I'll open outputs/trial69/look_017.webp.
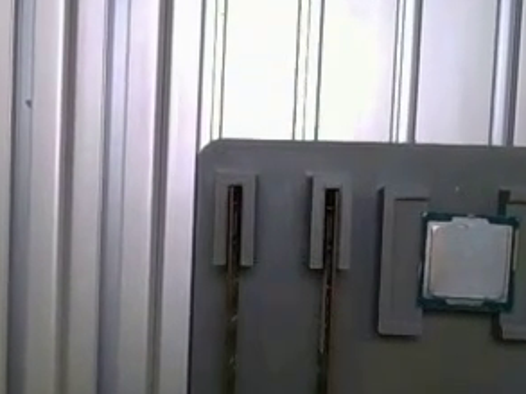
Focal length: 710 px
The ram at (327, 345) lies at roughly 11 inches from the camera.
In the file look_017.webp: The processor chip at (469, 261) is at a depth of 11 inches.
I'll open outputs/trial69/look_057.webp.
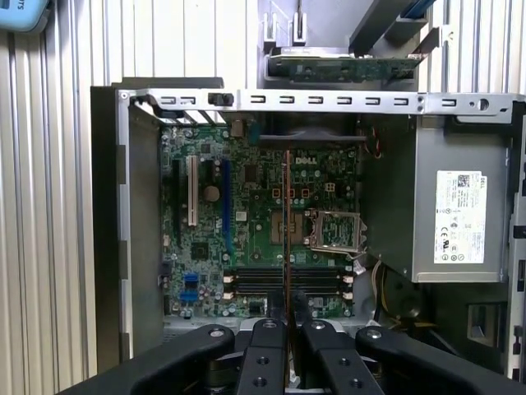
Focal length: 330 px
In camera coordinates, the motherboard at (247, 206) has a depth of 16 inches.
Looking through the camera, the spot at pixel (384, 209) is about 13 inches away.
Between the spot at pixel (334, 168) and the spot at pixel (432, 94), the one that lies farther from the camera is the spot at pixel (334, 168).
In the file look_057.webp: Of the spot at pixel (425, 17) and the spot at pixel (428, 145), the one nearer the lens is the spot at pixel (428, 145).
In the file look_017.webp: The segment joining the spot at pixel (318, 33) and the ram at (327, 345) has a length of 5 inches.
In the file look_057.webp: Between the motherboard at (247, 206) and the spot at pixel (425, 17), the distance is 12 inches.
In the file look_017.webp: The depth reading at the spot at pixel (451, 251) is 11 inches.
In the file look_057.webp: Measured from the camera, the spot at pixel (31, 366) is 17 inches away.
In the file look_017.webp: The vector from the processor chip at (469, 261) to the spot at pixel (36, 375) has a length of 7 inches.
